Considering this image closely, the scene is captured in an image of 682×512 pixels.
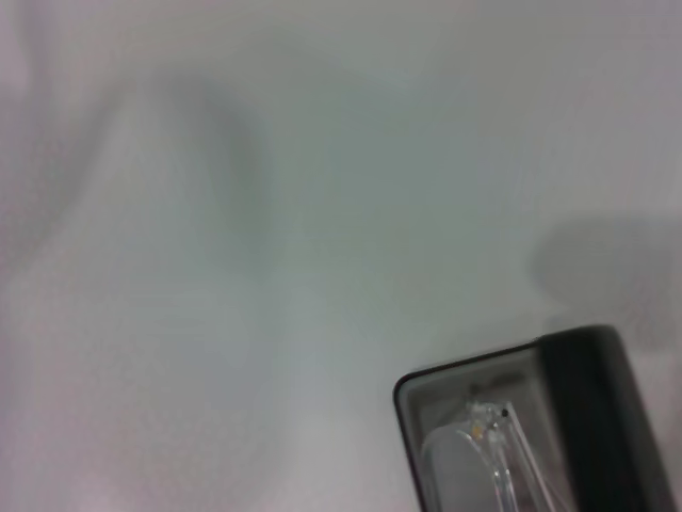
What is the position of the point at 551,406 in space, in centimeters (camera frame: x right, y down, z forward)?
(7.9, 5.8, 25.3)

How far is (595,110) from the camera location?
277mm

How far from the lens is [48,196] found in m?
0.271

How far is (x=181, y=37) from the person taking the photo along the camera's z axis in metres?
0.284

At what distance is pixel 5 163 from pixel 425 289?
183 millimetres

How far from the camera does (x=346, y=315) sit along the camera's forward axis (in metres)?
0.262

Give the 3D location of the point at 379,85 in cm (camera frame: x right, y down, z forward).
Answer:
(1.4, -7.4, 28.0)

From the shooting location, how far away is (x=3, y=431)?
25.2 centimetres

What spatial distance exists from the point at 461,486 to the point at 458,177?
0.124 m

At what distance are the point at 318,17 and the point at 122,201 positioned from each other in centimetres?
11.6

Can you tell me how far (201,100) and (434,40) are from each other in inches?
4.10

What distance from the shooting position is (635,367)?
257 millimetres

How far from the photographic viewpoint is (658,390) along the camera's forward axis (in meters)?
0.256

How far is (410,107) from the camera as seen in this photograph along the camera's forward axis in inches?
10.94

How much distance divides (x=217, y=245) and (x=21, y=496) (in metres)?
0.120

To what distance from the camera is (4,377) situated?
256 mm

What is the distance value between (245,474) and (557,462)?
0.393ft

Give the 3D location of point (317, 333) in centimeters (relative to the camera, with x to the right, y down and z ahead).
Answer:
(-1.3, 3.0, 26.0)
